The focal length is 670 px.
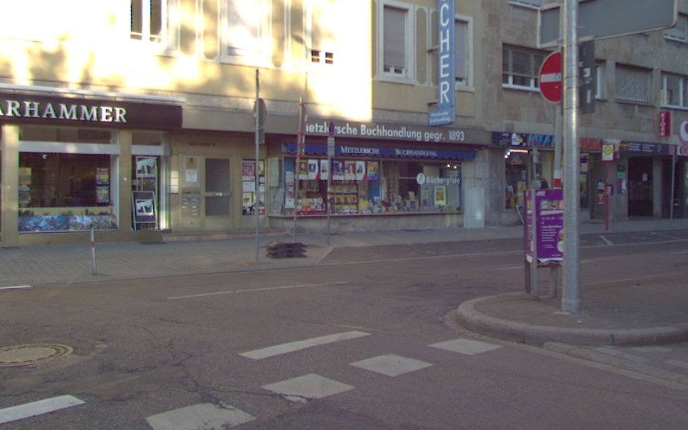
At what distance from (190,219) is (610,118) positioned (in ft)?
62.8

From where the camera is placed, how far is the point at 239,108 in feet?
63.3

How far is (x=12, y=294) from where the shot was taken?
9.85 metres

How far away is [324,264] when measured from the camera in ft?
47.5

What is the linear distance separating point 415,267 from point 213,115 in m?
7.65

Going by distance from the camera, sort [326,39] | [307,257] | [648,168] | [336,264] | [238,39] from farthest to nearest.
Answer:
[648,168]
[326,39]
[238,39]
[307,257]
[336,264]

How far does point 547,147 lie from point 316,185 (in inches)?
385

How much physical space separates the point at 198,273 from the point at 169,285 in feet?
6.50

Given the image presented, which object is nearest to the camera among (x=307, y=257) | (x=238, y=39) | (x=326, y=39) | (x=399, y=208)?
(x=307, y=257)

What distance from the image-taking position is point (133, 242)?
58.1ft

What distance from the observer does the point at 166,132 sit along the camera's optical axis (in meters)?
18.0

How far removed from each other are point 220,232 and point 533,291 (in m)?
12.2

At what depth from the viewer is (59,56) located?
54.3ft

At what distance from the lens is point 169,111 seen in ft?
57.6

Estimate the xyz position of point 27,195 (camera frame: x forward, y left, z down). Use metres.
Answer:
(16.72, 7.90, -0.48)

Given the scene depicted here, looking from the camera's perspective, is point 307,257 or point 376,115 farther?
point 376,115

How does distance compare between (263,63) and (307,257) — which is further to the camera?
(263,63)

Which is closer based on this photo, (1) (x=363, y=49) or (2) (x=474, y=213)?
(1) (x=363, y=49)

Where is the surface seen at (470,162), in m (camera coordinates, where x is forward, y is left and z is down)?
(24.47, -4.63, -1.86)

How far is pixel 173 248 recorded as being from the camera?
16949mm

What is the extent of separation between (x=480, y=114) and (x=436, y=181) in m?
3.31

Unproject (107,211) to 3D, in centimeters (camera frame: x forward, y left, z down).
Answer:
(2120, 746, -10)

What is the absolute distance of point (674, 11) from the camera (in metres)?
6.62
